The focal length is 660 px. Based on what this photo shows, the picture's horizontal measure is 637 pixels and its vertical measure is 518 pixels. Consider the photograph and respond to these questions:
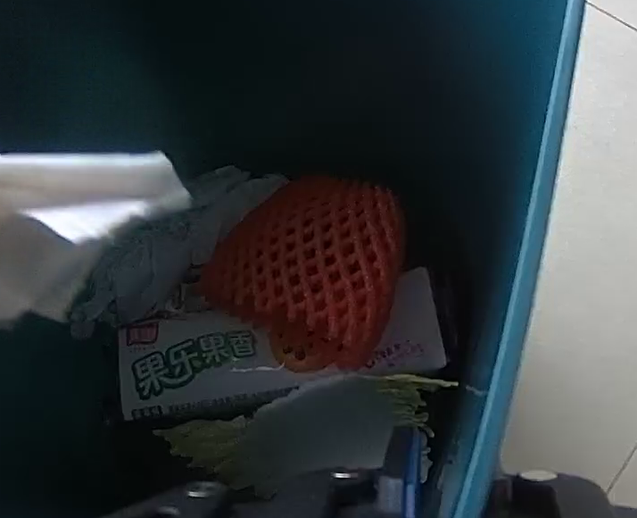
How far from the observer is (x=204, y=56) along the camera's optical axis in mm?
245

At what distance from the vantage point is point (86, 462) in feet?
0.90

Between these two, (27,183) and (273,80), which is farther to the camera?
(273,80)

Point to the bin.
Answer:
(547, 125)

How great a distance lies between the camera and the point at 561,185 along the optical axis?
374 millimetres

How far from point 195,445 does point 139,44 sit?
168 mm

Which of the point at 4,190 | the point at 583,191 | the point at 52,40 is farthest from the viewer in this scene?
the point at 583,191

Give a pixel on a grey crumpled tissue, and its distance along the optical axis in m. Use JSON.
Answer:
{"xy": [162, 251], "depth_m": 0.315}

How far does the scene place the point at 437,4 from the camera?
0.586ft

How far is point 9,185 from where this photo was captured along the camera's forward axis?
0.391 ft

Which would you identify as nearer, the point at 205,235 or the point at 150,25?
the point at 150,25

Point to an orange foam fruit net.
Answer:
(315, 268)

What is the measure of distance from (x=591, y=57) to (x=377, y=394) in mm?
284

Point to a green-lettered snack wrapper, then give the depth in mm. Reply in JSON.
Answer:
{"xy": [209, 367], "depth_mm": 296}

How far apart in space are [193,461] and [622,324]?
23.5cm

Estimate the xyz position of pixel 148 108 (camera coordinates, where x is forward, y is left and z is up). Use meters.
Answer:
(0.267, 0.073, 0.062)

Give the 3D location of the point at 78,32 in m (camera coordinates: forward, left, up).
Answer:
(0.222, 0.091, 0.081)

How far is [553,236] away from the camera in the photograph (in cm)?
36.3

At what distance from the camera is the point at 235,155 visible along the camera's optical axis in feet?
0.98

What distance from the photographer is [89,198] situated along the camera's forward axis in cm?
12.8

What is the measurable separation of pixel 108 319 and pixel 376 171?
0.15 meters
